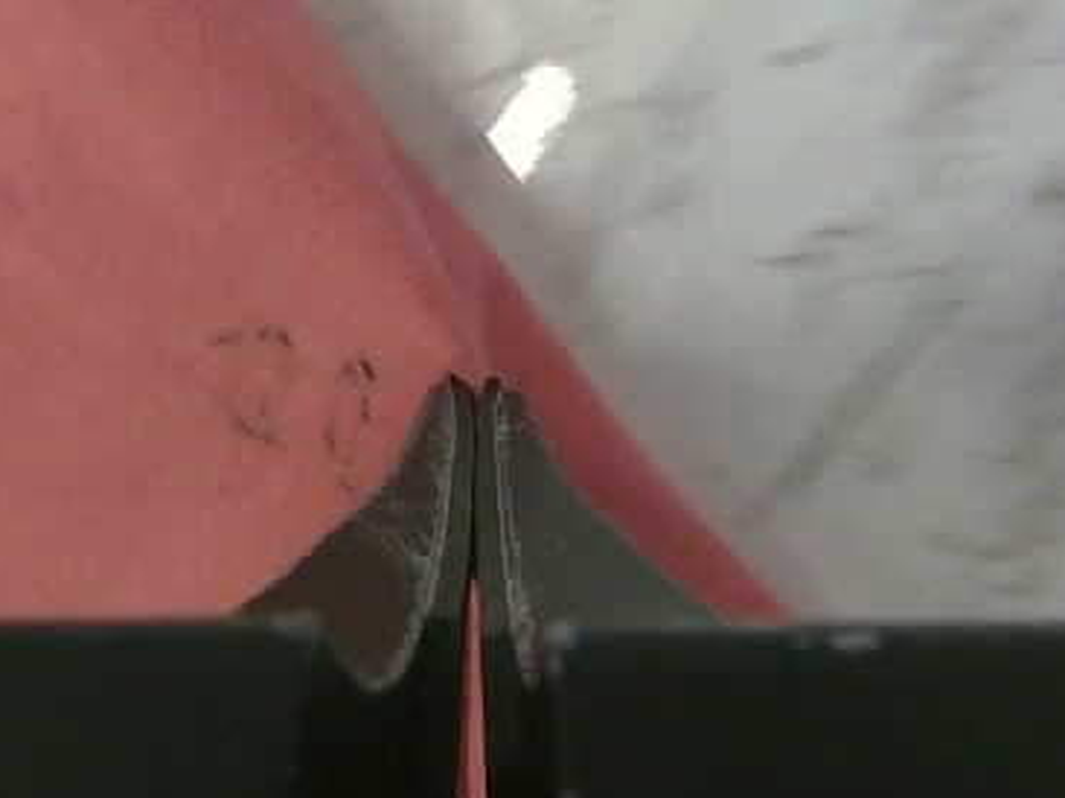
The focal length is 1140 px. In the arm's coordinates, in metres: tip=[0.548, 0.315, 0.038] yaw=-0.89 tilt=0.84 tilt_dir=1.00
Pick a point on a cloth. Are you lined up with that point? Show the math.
Cloth: at (62, 295)
Where the gripper would land if it went straight down: (524, 386)
Error right in the image ≈ -0.080 m
Error up in the image ≈ 0.011 m
Image right, in the arm's axes = (cos(yaw), sin(yaw)) = (cos(-0.89), sin(-0.89)) = (0.629, -0.777)
Image up, in the arm's axes = (-sin(yaw), cos(yaw)) = (0.777, 0.629)
Move = error right × image right + error up × image up = -0.080 × (0.629, -0.777) + 0.011 × (0.777, 0.629) = (-0.042, 0.069) m
Goal = tip + move = (0.548, 0.315) + (-0.042, 0.069) = (0.506, 0.384) m
Length of the move = √((-0.042)² + 0.069²) = 0.081 m
Lined up (within 0.02 m)? 0.081 ≥ 0.02, so no
